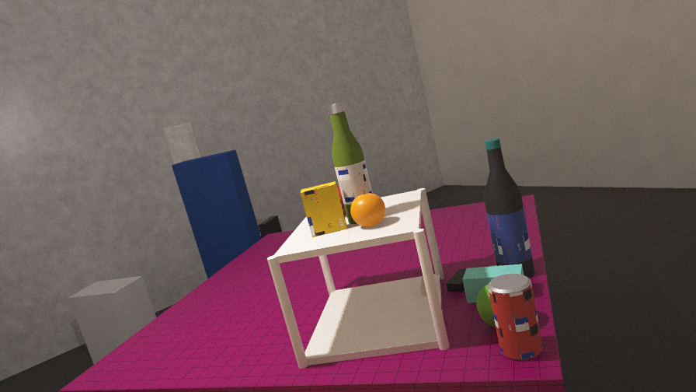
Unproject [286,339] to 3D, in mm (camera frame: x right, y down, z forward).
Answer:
(-130, 303, 1041)

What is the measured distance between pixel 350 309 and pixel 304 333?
11.0cm

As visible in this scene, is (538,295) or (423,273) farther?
(538,295)

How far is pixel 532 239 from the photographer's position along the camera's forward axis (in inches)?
49.25

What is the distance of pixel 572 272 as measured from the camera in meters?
2.501

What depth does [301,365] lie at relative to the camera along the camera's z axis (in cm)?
90.9

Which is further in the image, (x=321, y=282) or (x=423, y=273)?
(x=321, y=282)

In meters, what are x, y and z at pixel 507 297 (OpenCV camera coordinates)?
(0.243, 0.154, 0.751)

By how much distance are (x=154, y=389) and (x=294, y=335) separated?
0.320 m

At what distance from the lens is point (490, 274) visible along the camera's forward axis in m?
0.985

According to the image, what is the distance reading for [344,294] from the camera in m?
1.165

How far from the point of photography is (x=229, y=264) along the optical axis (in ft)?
5.529

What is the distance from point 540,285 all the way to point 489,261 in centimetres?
18.5

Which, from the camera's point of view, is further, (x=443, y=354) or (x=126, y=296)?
(x=126, y=296)

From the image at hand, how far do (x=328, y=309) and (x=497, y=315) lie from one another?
43.7 cm

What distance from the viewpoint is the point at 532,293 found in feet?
2.502

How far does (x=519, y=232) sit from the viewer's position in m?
1.021
